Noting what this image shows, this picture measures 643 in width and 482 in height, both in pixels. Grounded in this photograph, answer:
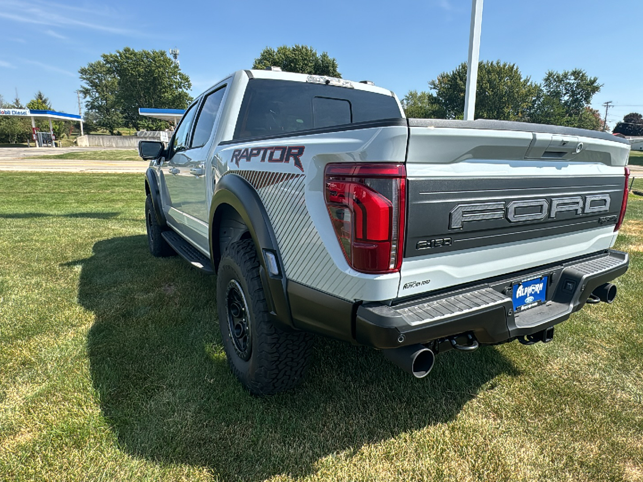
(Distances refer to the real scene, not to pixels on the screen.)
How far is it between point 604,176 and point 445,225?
1.38 metres

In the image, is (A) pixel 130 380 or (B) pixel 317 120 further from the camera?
(B) pixel 317 120

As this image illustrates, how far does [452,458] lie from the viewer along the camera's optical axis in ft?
6.43

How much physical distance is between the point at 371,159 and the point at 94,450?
1.91 m

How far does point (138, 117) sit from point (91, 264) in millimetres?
64653

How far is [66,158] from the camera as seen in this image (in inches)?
1176

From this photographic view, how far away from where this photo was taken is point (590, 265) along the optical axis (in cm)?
235

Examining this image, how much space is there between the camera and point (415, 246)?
1.66 metres

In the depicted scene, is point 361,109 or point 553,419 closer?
point 553,419

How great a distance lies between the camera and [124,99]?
6148 cm

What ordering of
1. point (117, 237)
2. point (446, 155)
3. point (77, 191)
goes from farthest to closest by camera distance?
point (77, 191), point (117, 237), point (446, 155)

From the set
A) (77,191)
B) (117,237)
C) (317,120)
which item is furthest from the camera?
(77,191)

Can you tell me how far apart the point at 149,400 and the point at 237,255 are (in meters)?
0.97

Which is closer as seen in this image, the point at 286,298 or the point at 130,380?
the point at 286,298

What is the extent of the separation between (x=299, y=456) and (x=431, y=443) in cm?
67

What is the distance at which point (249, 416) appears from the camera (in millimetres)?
2283

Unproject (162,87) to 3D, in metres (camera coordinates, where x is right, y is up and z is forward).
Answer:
(-22.00, 21.55, 60.45)

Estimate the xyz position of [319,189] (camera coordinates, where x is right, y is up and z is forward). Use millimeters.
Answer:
(-5, 219, 1770)

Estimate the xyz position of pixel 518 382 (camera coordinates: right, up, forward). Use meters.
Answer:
(1.26, -0.91, 2.53)

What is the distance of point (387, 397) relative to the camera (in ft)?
7.94

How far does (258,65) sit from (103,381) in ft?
185

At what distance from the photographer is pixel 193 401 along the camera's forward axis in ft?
7.97

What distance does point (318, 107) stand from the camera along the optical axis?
3461mm
